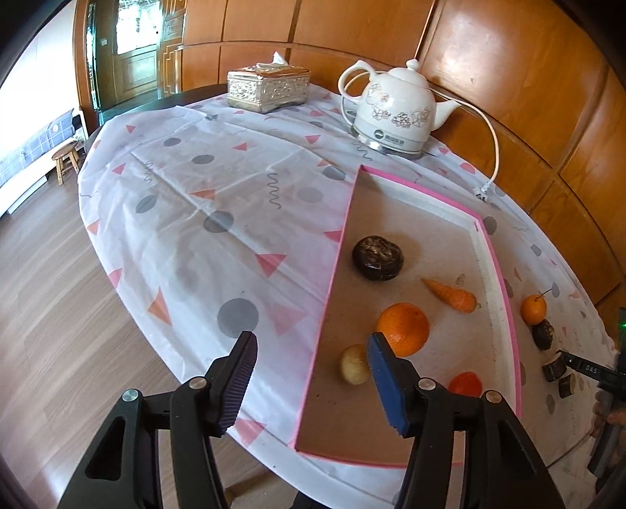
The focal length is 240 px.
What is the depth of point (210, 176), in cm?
26.2
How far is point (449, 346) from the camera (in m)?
0.180
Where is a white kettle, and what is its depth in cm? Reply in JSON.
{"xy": [395, 109], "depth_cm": 32.2}
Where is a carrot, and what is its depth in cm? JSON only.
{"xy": [454, 295], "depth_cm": 19.7}
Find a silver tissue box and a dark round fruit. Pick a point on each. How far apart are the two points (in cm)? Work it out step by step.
Silver tissue box: at (268, 88), depth: about 38.5 cm
Dark round fruit: at (377, 258), depth: about 19.3 cm
Gap across the image: about 39.5 cm
Depth gap = 38.5 - 19.3 = 19.2 cm
Distance = sqrt(gap across the image^2 + depth gap^2) = sqrt(39.5^2 + 19.2^2) = 43.9 cm
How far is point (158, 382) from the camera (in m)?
0.158
